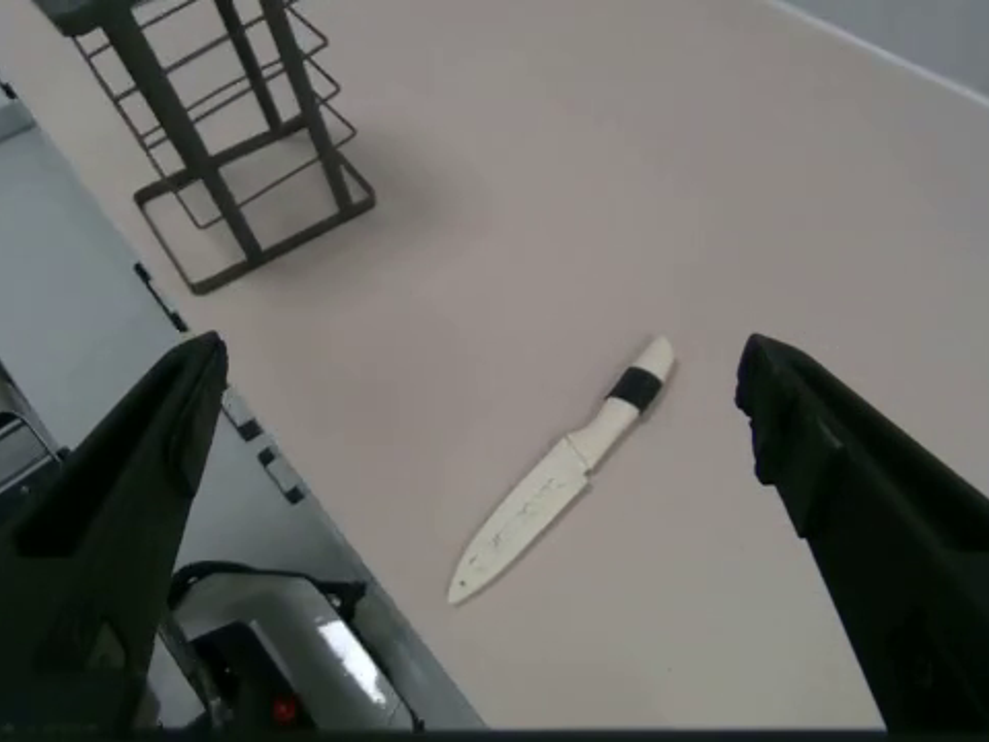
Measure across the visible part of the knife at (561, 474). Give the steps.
Actual size ≈ 19.1 cm
Edge pixels: (447, 597), (672, 356)
Size in pixels = √((672 − 447)² + (597 − 356)²) = 330 px
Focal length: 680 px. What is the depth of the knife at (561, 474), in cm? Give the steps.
Distance = focal length × actual size ÷ size in pixels = 680 × 19.1 ÷ 330 = 39.4 cm
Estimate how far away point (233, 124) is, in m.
0.558
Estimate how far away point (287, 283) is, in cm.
47.2
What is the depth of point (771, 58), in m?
0.520
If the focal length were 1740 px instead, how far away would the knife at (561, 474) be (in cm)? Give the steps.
Distance = focal length × actual size ÷ size in pixels = 1740 × 19.1 ÷ 330 = 100.7 cm
